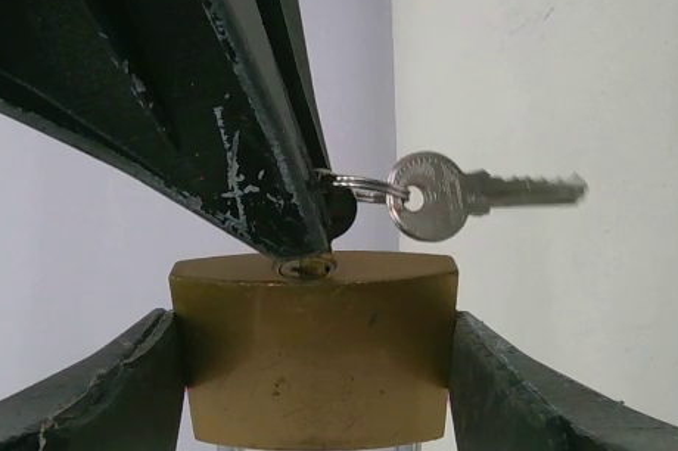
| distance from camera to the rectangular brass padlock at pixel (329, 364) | 134 mm |
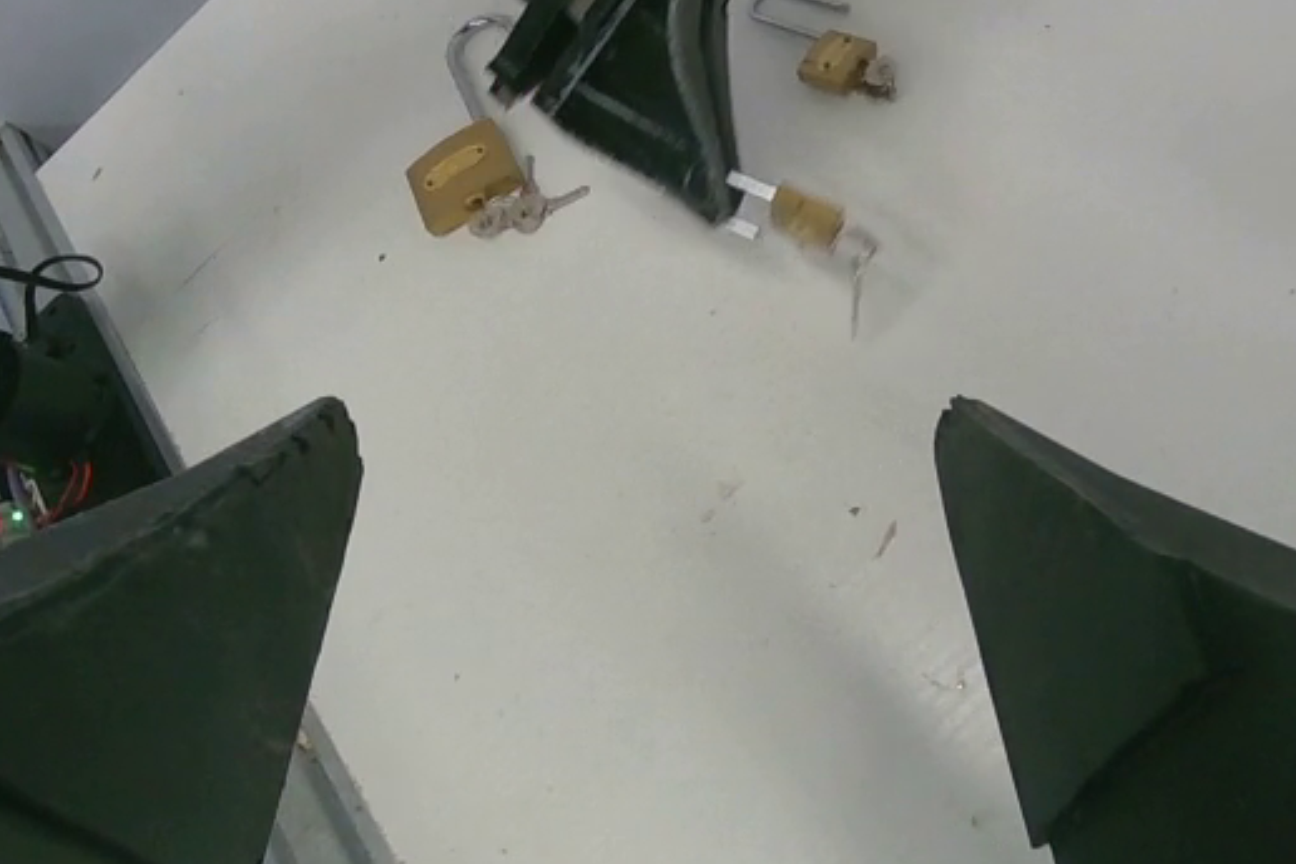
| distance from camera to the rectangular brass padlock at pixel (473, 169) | 510 mm |
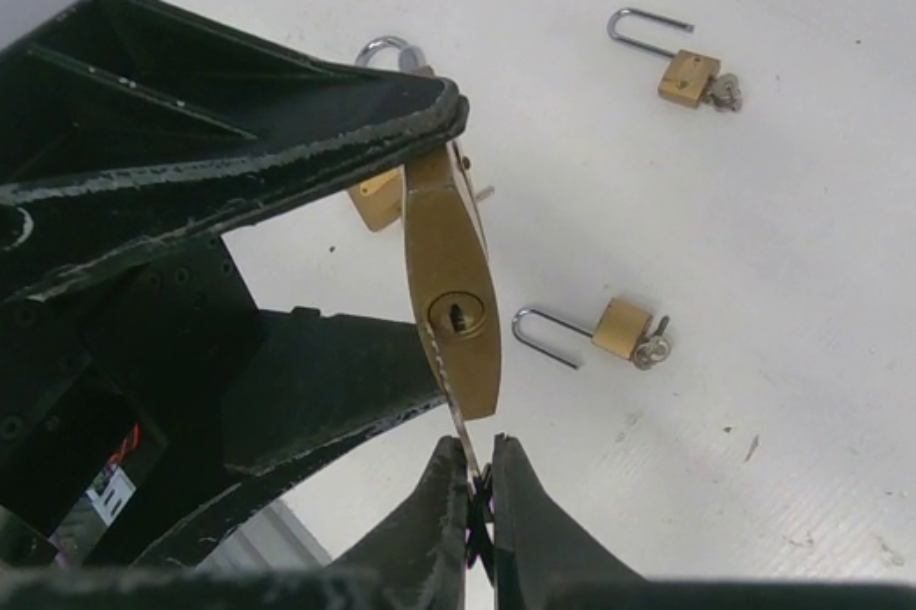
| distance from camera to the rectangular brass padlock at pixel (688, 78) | 404 mm |
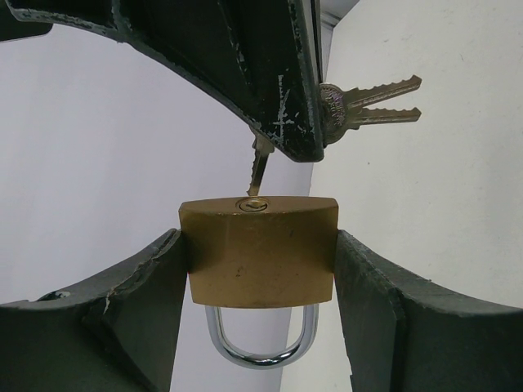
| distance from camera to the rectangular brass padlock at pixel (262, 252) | 132 mm |
